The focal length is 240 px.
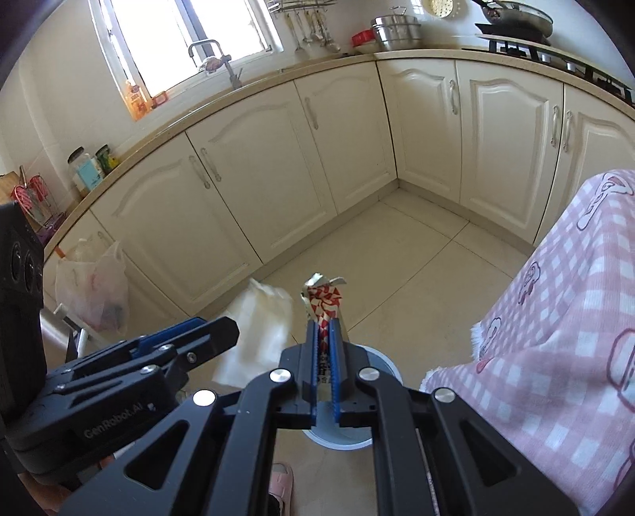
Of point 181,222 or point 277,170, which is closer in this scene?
point 181,222

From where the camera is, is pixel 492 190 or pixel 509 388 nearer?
pixel 509 388

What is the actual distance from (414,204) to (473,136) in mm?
525

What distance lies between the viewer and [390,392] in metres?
0.070

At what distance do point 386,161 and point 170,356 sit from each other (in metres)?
1.279

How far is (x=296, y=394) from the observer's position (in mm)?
74

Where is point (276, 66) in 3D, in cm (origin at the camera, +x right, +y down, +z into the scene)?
(-25.2, -116.2, 106.0)

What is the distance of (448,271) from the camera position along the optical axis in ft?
2.864

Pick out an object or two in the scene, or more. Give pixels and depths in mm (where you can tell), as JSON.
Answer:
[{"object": "beige countertop", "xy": [256, 85], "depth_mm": 640}, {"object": "sink tap", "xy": [230, 71], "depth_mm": 854}, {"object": "window", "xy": [190, 35]}]

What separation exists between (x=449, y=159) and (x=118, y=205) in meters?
1.291

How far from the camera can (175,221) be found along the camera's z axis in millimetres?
755

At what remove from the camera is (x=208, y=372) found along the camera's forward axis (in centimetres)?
87.5

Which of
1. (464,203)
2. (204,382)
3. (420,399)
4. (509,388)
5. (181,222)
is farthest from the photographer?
(464,203)

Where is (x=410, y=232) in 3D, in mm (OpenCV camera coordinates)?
(419, -156, 1069)

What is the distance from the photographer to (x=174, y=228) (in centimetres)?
76.5

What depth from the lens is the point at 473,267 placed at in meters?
0.843

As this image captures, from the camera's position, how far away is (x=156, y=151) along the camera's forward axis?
0.587 metres

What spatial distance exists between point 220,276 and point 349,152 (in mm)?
783
